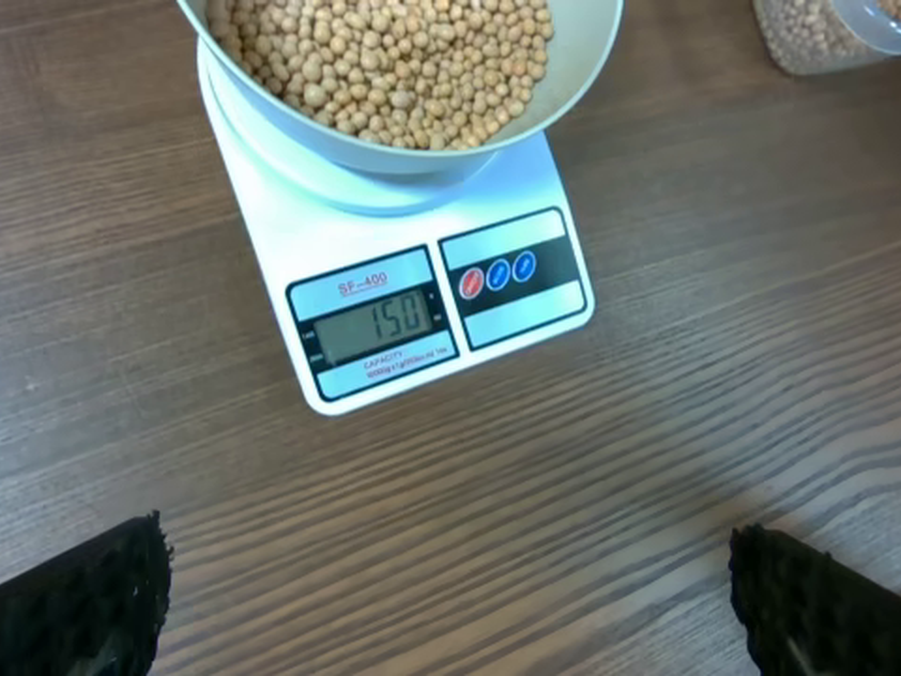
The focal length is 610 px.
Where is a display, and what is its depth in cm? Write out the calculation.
Location: (378, 325)
Endpoints: (322, 345), (426, 308)
Size in pixels = sqrt((426 - 322)^2 + (345 - 308)^2) = 110 px
Actual size: about 5.1 cm
Distance = focal length * actual size / size in pixels = 610 * 5.1 / 110 = 28.3 cm
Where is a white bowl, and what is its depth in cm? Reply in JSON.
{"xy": [569, 53], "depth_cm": 25.5}
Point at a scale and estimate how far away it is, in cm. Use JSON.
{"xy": [423, 265], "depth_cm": 28.6}
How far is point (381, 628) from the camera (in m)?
0.285
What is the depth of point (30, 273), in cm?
25.8
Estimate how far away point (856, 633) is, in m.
0.071
